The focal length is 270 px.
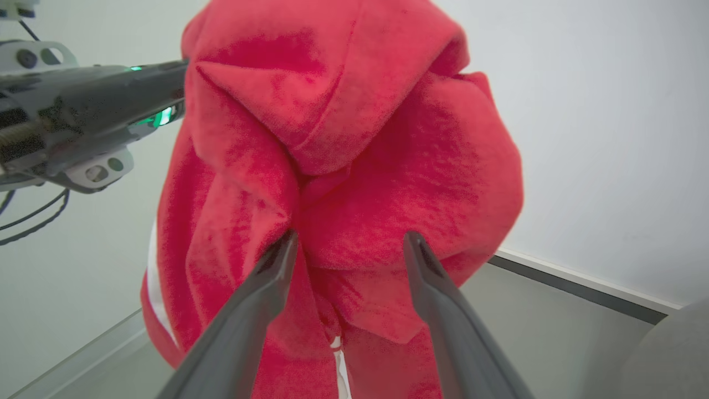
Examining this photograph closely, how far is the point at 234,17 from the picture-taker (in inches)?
3.26

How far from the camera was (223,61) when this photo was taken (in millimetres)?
86

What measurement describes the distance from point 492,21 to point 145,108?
0.609 meters

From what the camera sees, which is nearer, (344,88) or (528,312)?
(344,88)

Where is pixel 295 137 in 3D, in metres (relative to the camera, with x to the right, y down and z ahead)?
(-0.019, -0.027, 0.088)

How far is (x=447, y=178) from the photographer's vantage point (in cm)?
10.4

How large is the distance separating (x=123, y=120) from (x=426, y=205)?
16.3cm

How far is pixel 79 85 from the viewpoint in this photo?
12.3cm

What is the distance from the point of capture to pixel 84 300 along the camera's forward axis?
0.544 meters

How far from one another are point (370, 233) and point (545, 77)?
0.573 m

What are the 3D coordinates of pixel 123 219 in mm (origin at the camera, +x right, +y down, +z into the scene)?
(-482, -4, 550)

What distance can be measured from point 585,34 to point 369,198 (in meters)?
0.559

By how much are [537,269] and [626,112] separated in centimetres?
40.0

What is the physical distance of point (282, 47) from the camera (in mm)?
84

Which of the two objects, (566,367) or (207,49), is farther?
(566,367)

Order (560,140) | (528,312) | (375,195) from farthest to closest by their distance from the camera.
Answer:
(528,312), (560,140), (375,195)

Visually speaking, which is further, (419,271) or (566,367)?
(566,367)

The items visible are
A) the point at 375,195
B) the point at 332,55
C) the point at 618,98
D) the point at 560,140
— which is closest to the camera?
the point at 332,55

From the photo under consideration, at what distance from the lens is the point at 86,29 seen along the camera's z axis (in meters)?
0.461

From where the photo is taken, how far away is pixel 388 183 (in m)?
0.113

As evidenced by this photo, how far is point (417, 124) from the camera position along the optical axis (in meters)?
0.102

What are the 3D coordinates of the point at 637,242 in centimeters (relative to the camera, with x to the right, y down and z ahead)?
(55.3, 4.1, 49.3)

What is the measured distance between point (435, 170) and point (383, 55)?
0.045m
